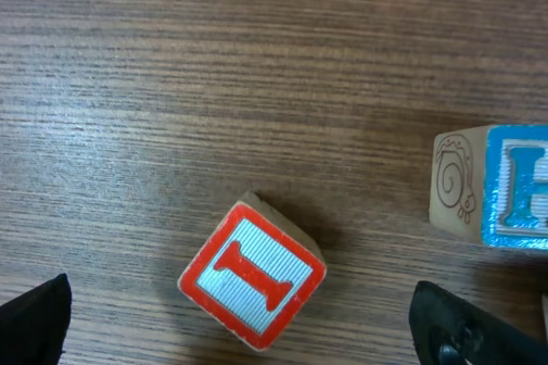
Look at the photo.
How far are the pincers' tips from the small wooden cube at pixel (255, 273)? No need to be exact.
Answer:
1 centimetre.
